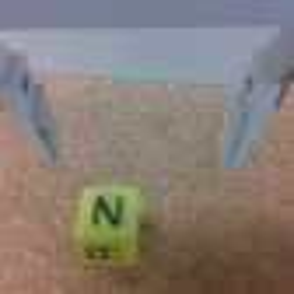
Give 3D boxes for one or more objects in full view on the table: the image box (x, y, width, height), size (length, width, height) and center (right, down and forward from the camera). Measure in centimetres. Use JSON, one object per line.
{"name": "yellow letter cube", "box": [74, 186, 66, 80], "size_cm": [3.6, 3.6, 3.4], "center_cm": [-2.2, 4.9, 22.6]}

